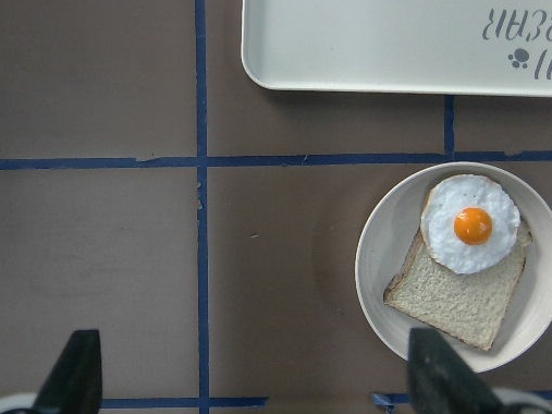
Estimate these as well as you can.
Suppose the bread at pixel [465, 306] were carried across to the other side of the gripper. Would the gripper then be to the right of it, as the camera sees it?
Yes
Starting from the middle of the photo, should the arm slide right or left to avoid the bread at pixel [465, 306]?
Left
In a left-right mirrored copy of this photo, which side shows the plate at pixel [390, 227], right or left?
Left
